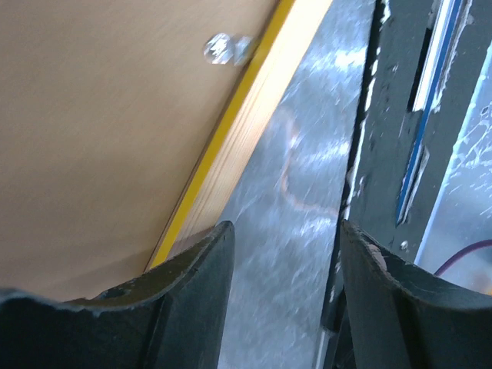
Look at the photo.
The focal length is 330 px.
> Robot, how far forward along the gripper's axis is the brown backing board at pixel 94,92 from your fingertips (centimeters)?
1.1 centimeters
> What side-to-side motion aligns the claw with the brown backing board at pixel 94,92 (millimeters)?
Left: 62 millimeters
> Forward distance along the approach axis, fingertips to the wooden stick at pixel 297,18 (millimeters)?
54 millimeters
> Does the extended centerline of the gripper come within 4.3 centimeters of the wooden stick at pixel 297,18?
No
